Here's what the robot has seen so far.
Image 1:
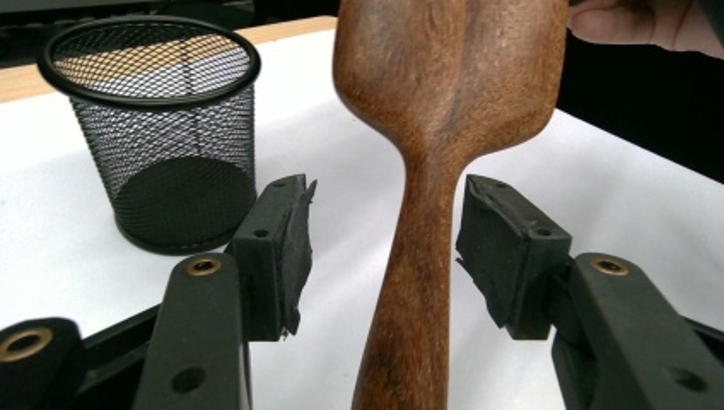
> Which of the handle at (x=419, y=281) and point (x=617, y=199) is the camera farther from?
point (x=617, y=199)
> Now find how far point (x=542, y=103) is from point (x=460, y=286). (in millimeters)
approximately 137 mm
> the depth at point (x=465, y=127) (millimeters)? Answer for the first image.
approximately 118 mm
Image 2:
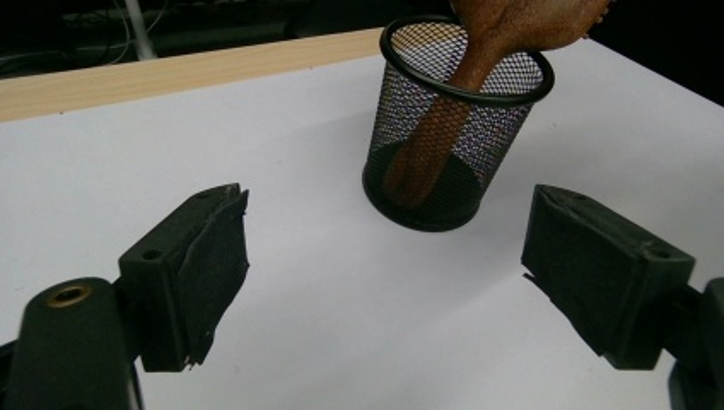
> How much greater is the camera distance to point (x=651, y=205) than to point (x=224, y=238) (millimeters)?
approximately 195 mm
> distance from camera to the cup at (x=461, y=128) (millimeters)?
approximately 180 mm
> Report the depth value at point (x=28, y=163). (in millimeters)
approximately 230 mm
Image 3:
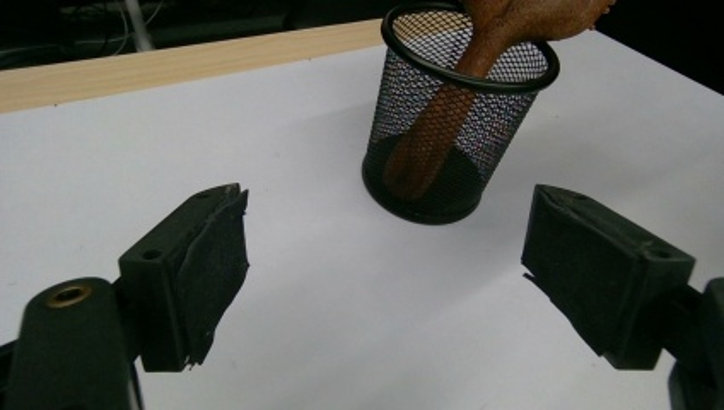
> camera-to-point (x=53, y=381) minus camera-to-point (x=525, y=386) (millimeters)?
approximately -126 mm
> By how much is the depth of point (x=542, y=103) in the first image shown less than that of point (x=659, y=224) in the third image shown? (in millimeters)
139 mm
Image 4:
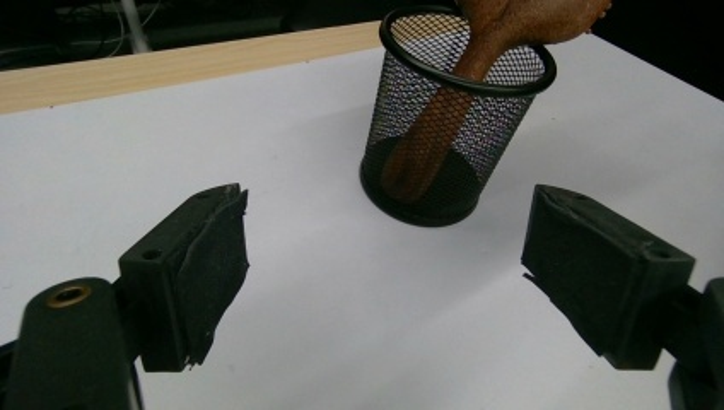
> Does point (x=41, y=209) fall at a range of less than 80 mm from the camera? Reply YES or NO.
NO
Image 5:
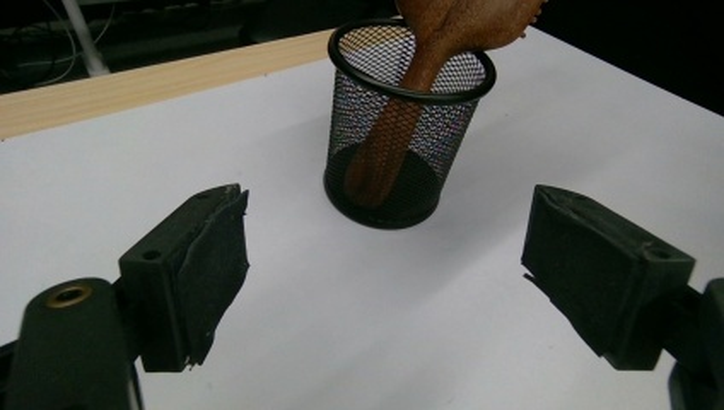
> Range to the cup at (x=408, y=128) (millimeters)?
approximately 186 mm
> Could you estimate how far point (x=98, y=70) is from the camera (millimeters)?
approximately 1353 mm
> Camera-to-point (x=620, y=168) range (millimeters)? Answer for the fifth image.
approximately 320 mm
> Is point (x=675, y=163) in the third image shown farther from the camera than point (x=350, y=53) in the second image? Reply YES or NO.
NO
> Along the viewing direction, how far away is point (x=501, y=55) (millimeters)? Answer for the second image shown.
approximately 202 mm
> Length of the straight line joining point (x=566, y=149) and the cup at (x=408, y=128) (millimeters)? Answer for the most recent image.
approximately 213 mm
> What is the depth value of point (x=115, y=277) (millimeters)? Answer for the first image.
approximately 193 mm
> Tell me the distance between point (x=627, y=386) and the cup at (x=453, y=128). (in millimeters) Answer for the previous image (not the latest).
approximately 154 mm
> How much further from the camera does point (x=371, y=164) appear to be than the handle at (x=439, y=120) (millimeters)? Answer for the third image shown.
approximately 55 mm
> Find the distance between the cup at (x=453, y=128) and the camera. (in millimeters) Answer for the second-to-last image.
approximately 180 mm
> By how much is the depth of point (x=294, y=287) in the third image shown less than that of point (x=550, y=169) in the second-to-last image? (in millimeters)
95 mm
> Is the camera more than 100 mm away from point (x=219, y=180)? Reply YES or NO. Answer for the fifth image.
YES
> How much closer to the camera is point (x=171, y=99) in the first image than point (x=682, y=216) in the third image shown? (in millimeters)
123 mm
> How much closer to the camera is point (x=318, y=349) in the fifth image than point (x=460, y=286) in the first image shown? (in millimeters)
44 mm
